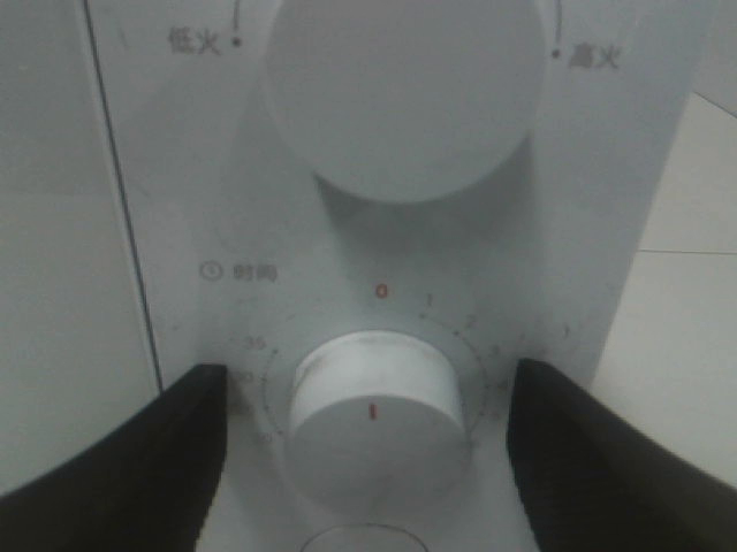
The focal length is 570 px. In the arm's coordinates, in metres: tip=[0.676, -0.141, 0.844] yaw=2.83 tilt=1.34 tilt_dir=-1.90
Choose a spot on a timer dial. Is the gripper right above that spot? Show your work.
Timer dial: at (375, 419)
Spot straight below the gripper: (369, 403)
Gap right in the picture ≈ 0.000 m
Gap up in the picture ≈ -0.013 m
Picture right, in the arm's axes = (cos(yaw), sin(yaw)) = (cos(2.83), sin(2.83)) = (-0.952, 0.307)
Picture up, in the arm's axes = (-sin(yaw), cos(yaw)) = (-0.307, -0.952)
Move = gap right × picture right + gap up × picture up = 0.000 × (-0.952, 0.307) + (-0.013) × (-0.307, -0.952) = (0.004, 0.012) m
Target = tip + move = (0.676, -0.141) + (0.004, 0.012) = (0.680, -0.129) m
Length of the move = √(0.004² + 0.012²) = 0.013 m
Lined up (within 0.02 m)? 0.013 < 0.02, so yes
